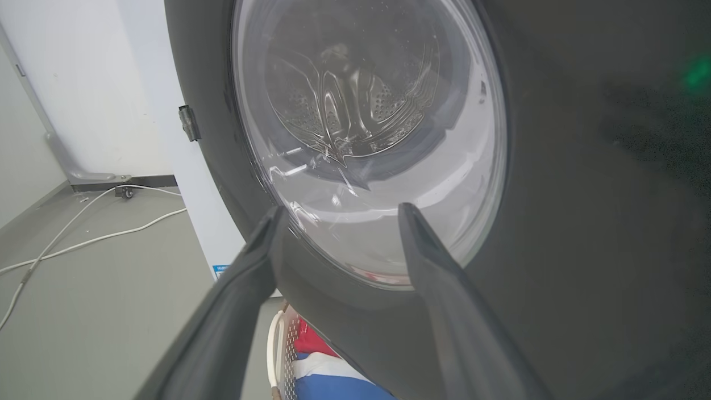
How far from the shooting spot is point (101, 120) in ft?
3.013

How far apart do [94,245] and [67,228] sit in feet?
0.575

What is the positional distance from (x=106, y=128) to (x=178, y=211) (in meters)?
0.381

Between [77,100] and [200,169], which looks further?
[77,100]

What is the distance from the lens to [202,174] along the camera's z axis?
1.466ft

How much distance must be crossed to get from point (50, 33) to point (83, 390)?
3.161ft

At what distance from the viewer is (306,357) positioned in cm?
45.6

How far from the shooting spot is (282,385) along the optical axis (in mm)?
395

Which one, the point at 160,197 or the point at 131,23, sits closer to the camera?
the point at 131,23

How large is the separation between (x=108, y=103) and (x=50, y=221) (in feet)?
1.503

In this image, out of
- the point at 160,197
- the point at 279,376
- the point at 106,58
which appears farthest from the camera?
the point at 160,197

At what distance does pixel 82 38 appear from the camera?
0.771 m

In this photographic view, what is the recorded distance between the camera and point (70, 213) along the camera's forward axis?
95.6 cm

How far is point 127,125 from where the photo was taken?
94.3cm

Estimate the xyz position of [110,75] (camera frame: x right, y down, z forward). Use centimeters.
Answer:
(-77.6, -39.3, 84.4)

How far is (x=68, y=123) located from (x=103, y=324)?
29.07 inches

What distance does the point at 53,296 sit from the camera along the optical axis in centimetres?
67.7

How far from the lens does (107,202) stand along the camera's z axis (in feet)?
3.330

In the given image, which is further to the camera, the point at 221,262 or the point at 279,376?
the point at 221,262

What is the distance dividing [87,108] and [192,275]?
0.699 metres

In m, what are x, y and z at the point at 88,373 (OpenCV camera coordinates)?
(-0.531, 0.345, 0.529)

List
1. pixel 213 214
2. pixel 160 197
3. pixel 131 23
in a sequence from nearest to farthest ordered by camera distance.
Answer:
pixel 131 23 → pixel 213 214 → pixel 160 197

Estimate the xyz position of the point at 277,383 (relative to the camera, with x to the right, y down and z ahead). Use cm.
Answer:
(-10.7, 25.0, 38.0)
